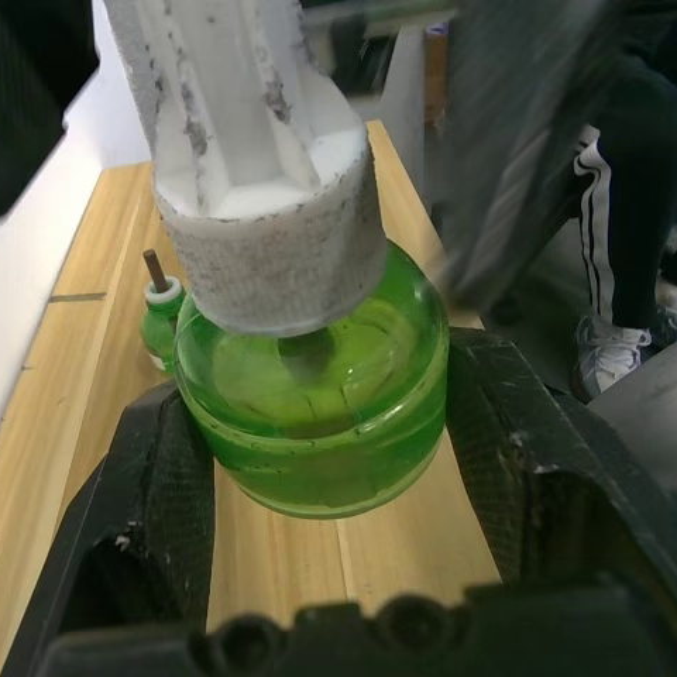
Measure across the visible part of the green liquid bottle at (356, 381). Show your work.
True size ≈ 3.7 cm
Endpoints: (199, 426), (447, 356)
Apparent size = sqrt((447 - 199)^2 + (426 - 356)^2) = 258 px
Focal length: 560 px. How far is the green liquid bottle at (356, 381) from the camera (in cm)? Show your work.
Depth = focal length * true size / apparent size = 560 * 3.7 / 258 = 8.0 cm
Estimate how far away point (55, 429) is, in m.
0.316
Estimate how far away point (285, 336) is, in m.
0.068
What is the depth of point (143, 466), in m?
0.069
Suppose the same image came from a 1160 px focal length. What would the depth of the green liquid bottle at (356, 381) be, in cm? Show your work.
Depth = focal length * true size / apparent size = 1160 * 3.7 / 258 = 16.6 cm
